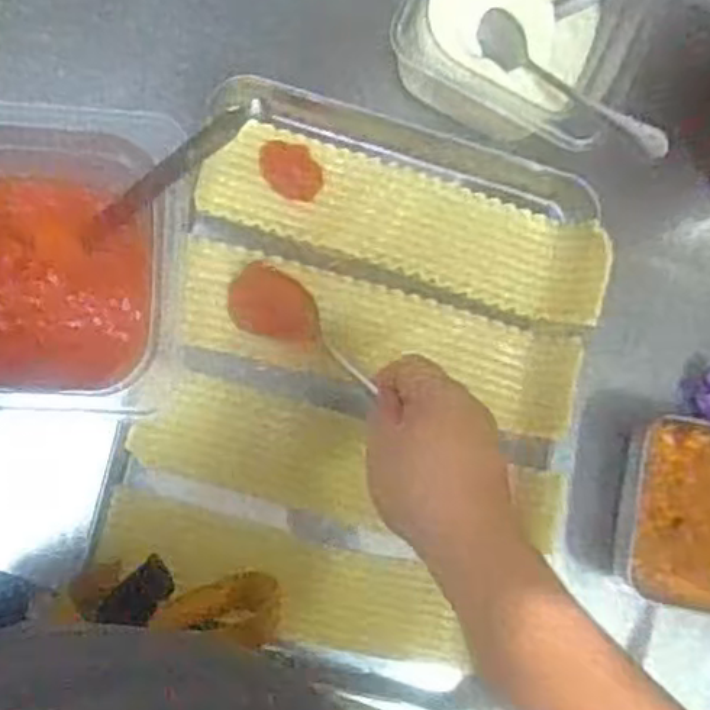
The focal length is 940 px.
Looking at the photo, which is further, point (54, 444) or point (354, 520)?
point (54, 444)

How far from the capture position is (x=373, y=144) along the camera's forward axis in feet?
2.319

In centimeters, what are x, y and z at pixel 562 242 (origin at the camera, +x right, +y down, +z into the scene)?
(14.4, -8.0, 71.6)

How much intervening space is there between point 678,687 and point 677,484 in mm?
141

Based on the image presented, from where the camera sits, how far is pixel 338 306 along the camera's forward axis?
0.699m

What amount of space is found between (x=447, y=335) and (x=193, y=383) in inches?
7.67

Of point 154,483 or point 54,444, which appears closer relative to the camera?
point 154,483

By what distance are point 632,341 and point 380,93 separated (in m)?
0.267

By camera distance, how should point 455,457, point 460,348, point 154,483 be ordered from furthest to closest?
1. point 460,348
2. point 154,483
3. point 455,457

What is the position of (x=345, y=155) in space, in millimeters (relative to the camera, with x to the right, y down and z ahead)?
(-11, -146, 704)

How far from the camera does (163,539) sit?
2.104 feet

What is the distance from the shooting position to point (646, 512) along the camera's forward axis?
28.59 inches

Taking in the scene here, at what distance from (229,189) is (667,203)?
33.2 centimetres

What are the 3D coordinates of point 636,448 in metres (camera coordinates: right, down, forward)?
(0.201, 0.069, 0.739)

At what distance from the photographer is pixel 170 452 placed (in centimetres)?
64.7

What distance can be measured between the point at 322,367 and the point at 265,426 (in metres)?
0.059

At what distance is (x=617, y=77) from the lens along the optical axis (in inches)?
26.65

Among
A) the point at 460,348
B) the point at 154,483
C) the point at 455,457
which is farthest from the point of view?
the point at 460,348

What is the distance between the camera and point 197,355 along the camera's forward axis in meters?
0.654

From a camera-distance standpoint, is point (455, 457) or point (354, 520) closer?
point (455, 457)

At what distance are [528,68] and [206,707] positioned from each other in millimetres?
520

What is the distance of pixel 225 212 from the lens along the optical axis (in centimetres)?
67.8

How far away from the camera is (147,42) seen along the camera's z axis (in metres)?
0.683
